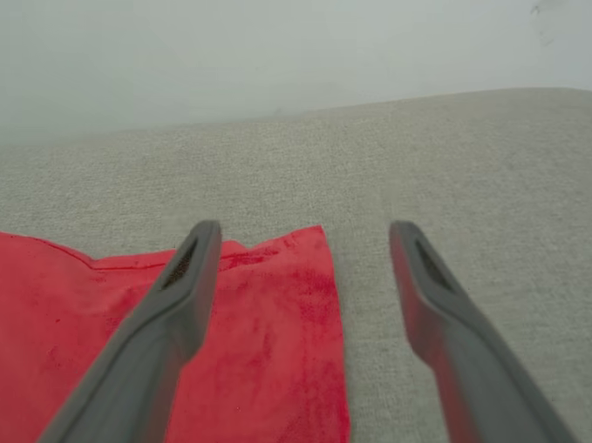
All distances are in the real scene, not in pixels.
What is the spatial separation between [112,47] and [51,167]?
242 mm

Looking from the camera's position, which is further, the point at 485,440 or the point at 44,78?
the point at 44,78

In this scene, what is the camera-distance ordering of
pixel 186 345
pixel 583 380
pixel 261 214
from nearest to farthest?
pixel 186 345
pixel 583 380
pixel 261 214

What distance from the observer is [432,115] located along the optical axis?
35.8 cm

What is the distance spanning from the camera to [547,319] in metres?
0.196

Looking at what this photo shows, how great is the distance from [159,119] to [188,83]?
0.225 feet

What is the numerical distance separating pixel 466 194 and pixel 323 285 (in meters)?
0.121

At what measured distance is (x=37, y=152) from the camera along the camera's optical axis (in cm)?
38.4

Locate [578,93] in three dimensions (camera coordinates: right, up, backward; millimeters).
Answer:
(263, 120, -387)

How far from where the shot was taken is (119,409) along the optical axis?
0.064 metres

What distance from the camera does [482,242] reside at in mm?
234

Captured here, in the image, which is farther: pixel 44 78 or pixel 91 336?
pixel 44 78

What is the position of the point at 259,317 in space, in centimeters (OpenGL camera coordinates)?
(-1.7, -4.5, -20.1)

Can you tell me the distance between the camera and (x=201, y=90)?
557 millimetres

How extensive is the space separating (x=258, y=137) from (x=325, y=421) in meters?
0.242

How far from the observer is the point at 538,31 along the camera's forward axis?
525 mm

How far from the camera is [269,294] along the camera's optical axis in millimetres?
207
